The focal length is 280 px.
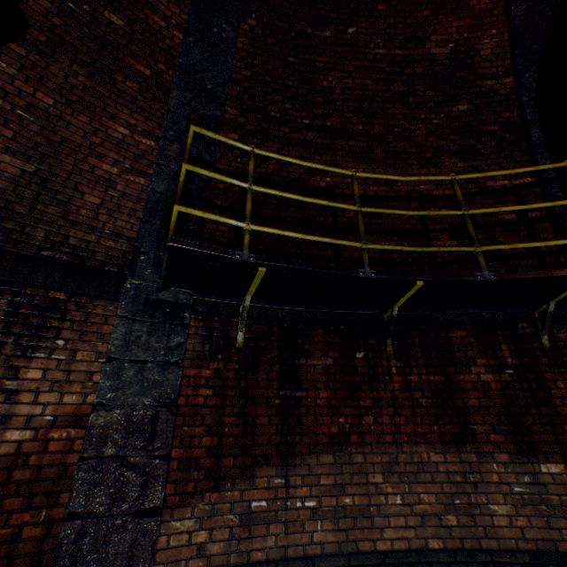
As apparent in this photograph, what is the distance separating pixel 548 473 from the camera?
298 centimetres

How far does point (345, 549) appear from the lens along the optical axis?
2715mm

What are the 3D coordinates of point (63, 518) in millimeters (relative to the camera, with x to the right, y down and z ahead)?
(-1703, 1820, 2193)

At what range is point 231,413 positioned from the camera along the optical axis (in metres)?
2.97

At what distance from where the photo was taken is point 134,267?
9.73 feet

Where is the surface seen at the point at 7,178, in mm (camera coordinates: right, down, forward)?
(-2669, -1015, 2742)

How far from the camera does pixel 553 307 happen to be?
3504 mm

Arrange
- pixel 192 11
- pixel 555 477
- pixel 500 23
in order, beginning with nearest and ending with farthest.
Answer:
1. pixel 555 477
2. pixel 192 11
3. pixel 500 23

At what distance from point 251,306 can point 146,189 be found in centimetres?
192

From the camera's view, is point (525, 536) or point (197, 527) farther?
point (525, 536)

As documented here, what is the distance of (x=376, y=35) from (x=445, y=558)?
6.83 m

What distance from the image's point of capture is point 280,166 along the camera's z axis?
4.23 m

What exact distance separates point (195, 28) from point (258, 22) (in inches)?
40.1

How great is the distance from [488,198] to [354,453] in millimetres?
4023

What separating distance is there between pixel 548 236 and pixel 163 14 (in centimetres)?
598

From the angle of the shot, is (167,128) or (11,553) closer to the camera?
(11,553)

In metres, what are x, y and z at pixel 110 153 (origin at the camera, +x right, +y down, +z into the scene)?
(-2.03, -1.52, 3.33)

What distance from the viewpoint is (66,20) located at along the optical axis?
10.5ft

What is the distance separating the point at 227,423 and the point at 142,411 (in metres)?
0.84

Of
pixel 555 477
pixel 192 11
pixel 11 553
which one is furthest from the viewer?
pixel 192 11

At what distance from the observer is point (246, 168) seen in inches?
160

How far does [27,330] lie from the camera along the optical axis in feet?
8.16
